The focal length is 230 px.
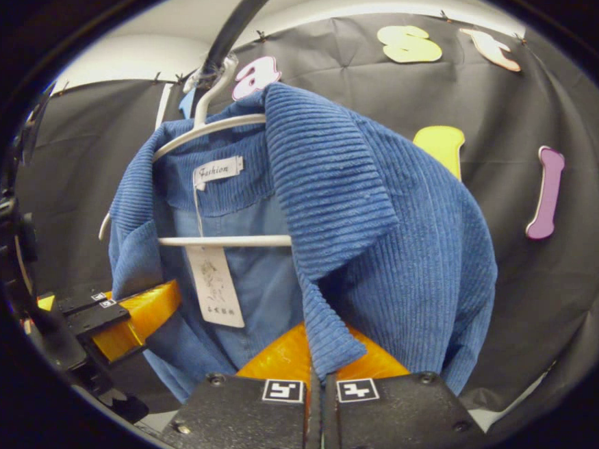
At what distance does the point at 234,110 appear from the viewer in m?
0.139

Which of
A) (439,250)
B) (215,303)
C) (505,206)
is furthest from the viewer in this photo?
(505,206)

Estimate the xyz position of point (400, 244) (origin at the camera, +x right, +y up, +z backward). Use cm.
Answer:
(5.0, -1.1, -10.0)

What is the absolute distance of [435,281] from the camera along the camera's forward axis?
0.093 metres

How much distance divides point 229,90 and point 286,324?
3.004 feet

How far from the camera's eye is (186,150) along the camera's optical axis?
16.7 cm

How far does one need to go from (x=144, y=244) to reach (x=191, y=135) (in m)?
0.109

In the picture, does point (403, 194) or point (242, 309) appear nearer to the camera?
point (403, 194)

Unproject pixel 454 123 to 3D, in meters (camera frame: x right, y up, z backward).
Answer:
(0.386, 0.305, -0.398)

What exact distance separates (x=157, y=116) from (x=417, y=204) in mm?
1081

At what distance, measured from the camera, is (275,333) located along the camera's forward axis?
0.182 m

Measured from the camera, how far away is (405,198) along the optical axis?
0.331 ft

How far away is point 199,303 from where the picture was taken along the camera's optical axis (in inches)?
7.76

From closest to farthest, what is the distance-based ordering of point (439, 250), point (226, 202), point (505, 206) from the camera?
point (439, 250), point (226, 202), point (505, 206)

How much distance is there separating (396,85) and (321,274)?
25.77 inches

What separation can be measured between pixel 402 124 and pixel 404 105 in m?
0.076

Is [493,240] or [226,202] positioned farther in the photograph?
[493,240]

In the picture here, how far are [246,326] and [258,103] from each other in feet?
0.707

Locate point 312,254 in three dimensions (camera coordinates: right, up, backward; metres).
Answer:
(0.006, -0.015, -0.097)

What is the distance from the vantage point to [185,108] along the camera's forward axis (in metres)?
0.774

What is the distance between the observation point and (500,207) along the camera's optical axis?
0.363 meters

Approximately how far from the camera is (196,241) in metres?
0.171

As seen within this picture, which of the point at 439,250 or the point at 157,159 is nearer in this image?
the point at 439,250
